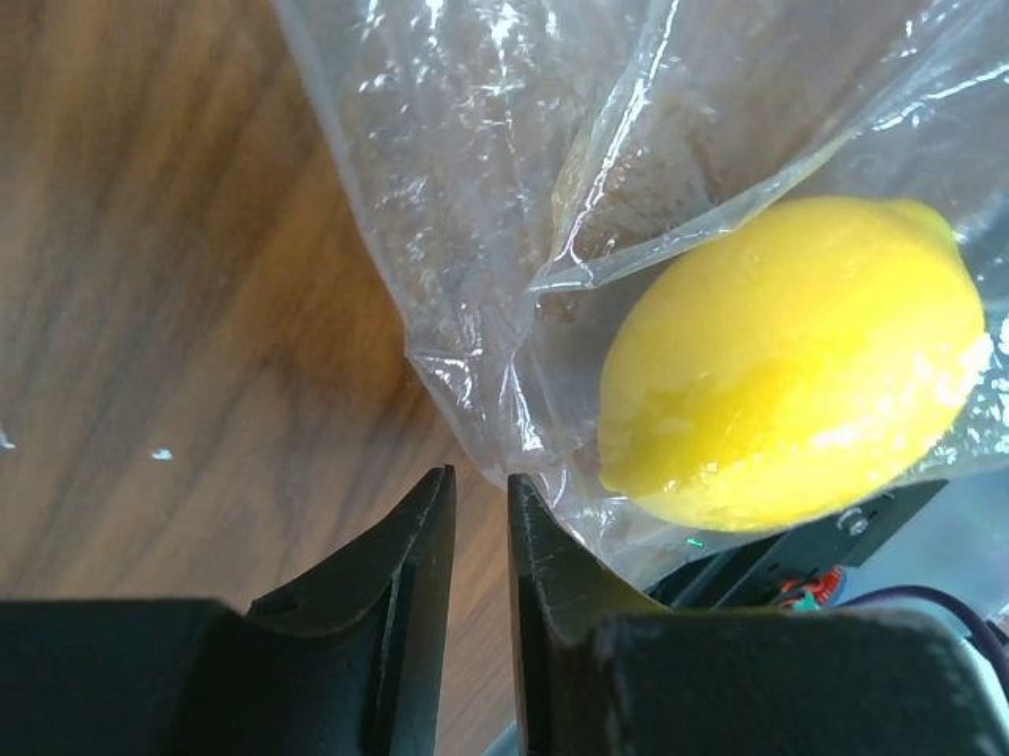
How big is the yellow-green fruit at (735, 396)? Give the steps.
True size: about 8.5 cm
Opposite edges: (600, 472), (965, 269)
Size in pixels = sqrt((965 - 600)^2 + (472 - 269)^2) = 418 px
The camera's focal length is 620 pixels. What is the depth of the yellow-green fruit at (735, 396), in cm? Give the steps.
Depth = focal length * true size / size in pixels = 620 * 8.5 / 418 = 12.6 cm
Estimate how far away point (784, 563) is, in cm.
29.1
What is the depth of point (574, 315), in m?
0.146
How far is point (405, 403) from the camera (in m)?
0.149
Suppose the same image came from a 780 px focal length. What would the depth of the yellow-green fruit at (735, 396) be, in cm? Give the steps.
Depth = focal length * true size / size in pixels = 780 * 8.5 / 418 = 15.9 cm
